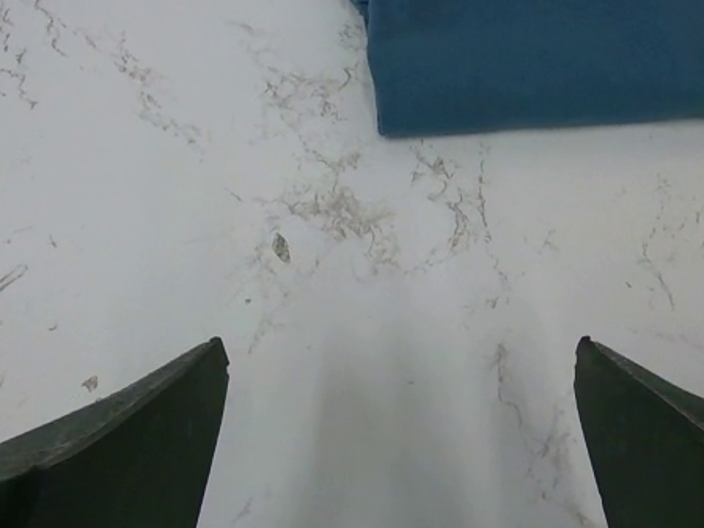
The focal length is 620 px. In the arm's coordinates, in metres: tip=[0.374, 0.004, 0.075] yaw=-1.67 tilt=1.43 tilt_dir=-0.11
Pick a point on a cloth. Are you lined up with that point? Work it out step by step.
Cloth: at (517, 11)
Spot straight below the gripper: (398, 436)
Error right in the picture ~ 0.053 m
Error up in the picture ~ 0.184 m
Picture right, in the arm's axes = (cos(yaw), sin(yaw)) = (cos(-1.67), sin(-1.67)) = (-0.099, -0.995)
Picture up, in the arm's axes = (-sin(yaw), cos(yaw)) = (0.995, -0.099)
Move = error right * picture right + error up * picture up = 0.053 * (-0.099, -0.995) + 0.184 * (0.995, -0.099) = (0.178, -0.071) m
Target = tip + move = (0.374, 0.004) + (0.178, -0.071) = (0.552, -0.067) m
Length of the move = sqrt(0.178**2 + (-0.071)**2) = 0.192 m
Lined up (within 0.02 m)? 0.192 >= 0.02, so no
